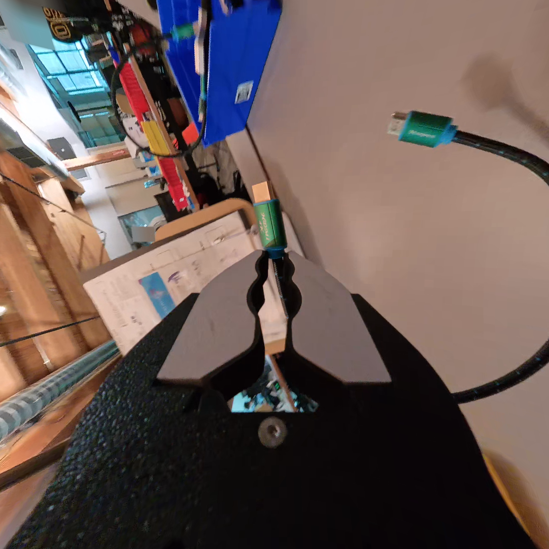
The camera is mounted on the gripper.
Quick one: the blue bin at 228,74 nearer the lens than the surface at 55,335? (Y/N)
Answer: Y
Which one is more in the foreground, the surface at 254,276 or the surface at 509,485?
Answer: the surface at 254,276
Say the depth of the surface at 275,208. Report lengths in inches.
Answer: 4.9 inches
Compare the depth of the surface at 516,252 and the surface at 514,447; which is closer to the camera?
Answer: the surface at 516,252
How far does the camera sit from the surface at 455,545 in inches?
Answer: 1.4 inches
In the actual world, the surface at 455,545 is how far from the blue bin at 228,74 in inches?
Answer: 18.9 inches
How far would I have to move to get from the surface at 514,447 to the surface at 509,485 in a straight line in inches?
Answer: 2.9 inches
